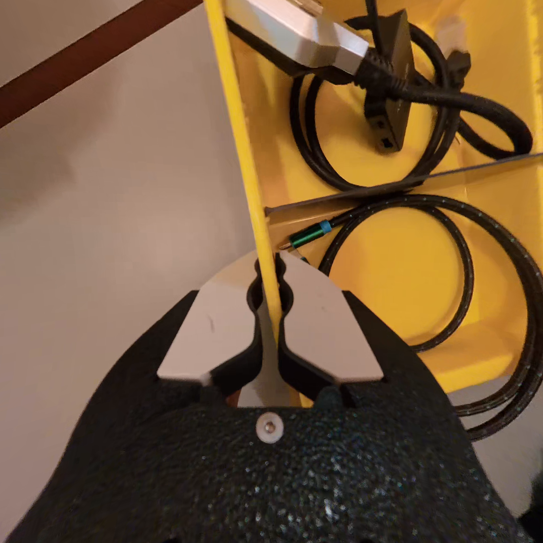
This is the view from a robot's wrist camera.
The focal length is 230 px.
range to the point at (16, 245) (millimetres)	168
the point at (159, 316) distance to camera (millimetres)	186
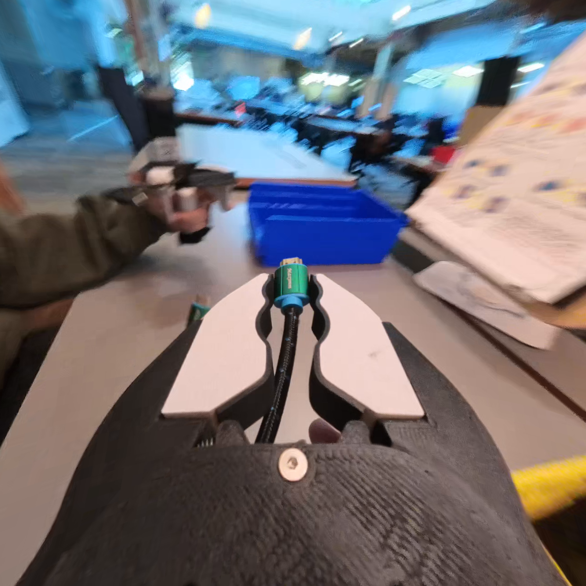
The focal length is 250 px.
range to the point at (334, 179) (millimetres)	907
the point at (271, 229) distance to camera (millimetres)	415
